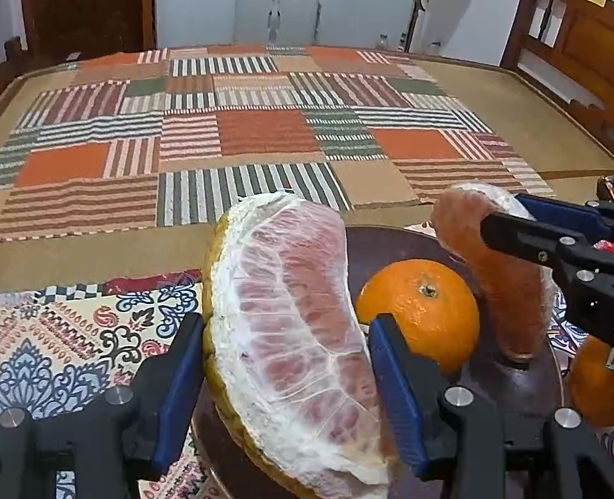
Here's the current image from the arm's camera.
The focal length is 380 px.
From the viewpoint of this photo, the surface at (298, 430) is 3.5 in away.
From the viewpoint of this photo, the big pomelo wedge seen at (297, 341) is 4.1 in away.
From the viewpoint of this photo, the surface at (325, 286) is 4.8 in away.
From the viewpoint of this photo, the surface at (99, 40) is 76.7 in away.
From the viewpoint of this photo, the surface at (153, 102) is 29.4 in away.
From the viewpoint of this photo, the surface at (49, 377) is 6.5 in away.
